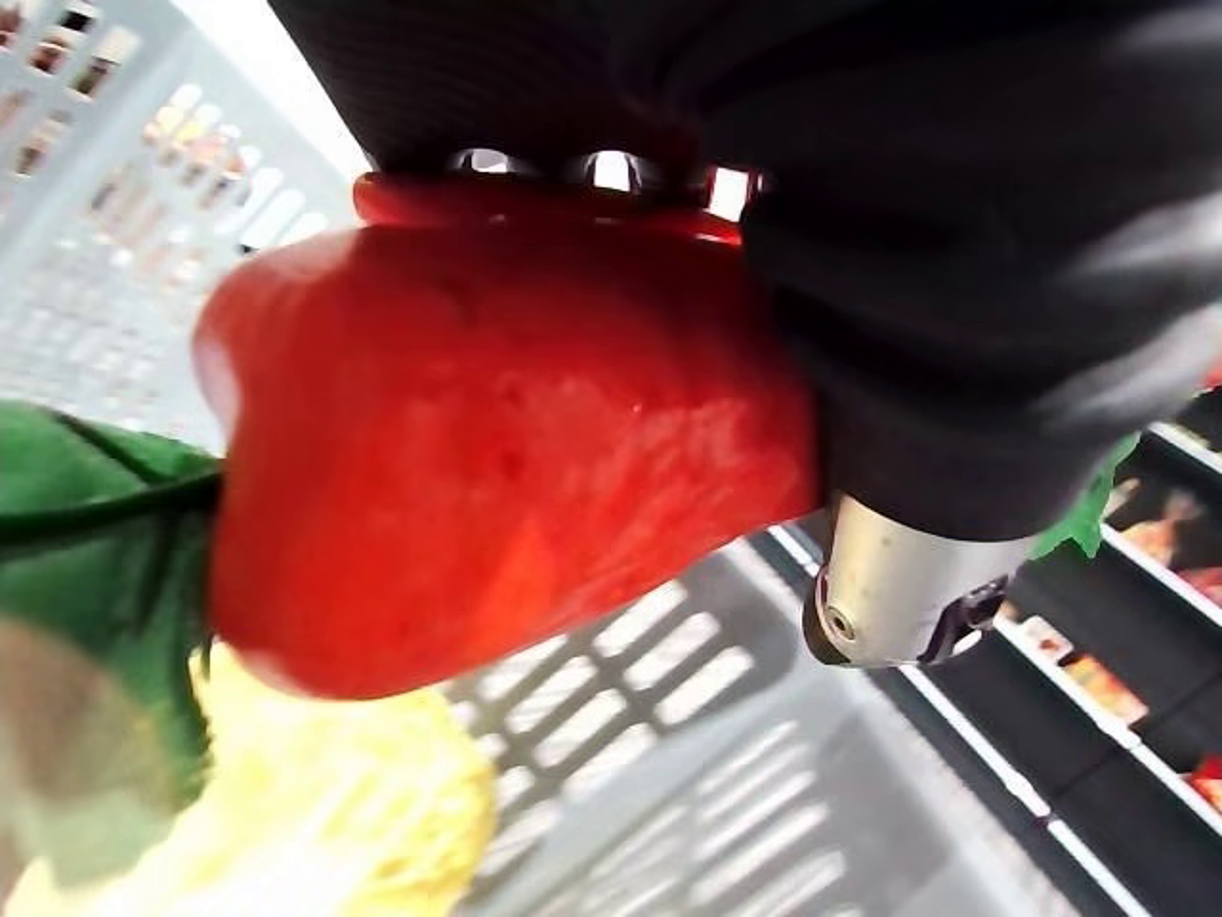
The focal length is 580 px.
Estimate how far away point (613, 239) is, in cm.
7.1
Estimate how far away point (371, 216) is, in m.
0.081
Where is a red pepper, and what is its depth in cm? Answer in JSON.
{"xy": [499, 421], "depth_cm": 5.8}
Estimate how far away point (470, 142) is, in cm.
7.6
